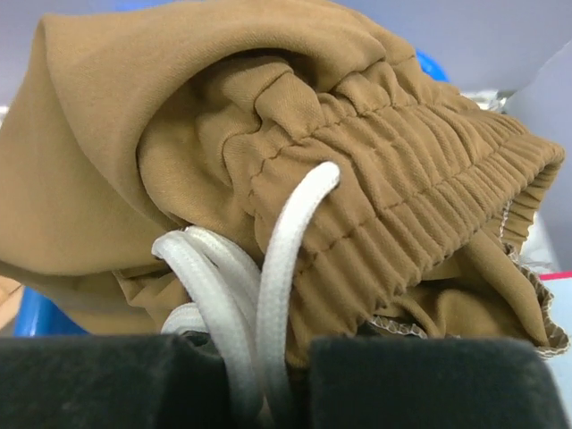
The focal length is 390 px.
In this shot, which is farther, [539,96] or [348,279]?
[539,96]

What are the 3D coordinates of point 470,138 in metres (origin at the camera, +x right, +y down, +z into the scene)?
(0.048, -0.020, 0.097)

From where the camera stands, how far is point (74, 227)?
11.1 centimetres

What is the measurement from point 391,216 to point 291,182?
0.02m

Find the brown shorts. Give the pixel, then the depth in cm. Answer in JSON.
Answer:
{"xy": [332, 179], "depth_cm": 7.9}

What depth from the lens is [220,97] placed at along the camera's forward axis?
9.3 centimetres

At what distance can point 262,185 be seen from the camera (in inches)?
3.30

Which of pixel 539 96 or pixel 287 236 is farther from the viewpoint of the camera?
pixel 539 96

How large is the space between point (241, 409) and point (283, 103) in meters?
0.06

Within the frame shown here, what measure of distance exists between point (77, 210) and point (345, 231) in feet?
0.25

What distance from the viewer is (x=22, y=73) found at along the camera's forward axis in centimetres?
37.4

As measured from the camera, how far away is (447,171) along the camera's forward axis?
91mm

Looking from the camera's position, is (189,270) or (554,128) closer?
(189,270)

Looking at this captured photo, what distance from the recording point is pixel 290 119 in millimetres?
86

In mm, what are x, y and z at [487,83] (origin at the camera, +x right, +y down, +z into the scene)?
(260, -169, 481)

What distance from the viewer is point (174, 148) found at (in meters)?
0.09

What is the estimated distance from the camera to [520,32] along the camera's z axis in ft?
1.29

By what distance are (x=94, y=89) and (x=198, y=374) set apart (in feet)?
0.25
